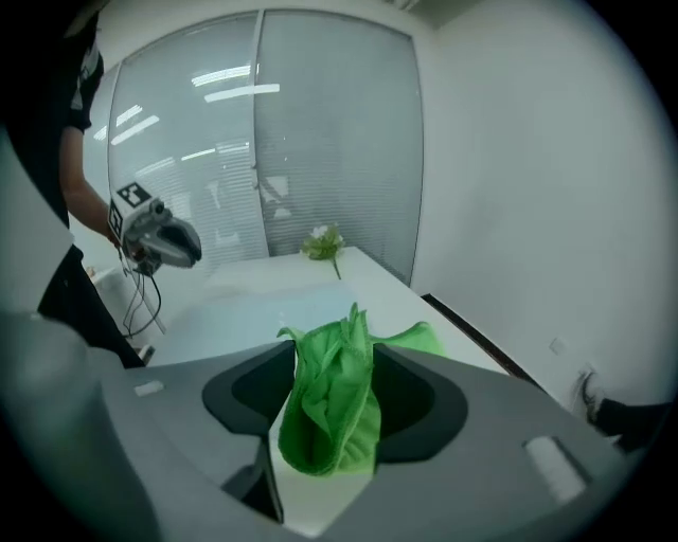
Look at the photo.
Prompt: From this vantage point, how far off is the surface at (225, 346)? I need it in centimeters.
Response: 22.9 centimeters

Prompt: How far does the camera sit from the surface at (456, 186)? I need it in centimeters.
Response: 80.0 centimeters

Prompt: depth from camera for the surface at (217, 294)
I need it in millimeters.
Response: 387 millimeters

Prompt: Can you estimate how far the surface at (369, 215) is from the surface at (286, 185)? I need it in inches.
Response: 20.4 inches

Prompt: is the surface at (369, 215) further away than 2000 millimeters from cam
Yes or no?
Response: No

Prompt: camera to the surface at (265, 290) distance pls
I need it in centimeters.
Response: 40.4 centimeters

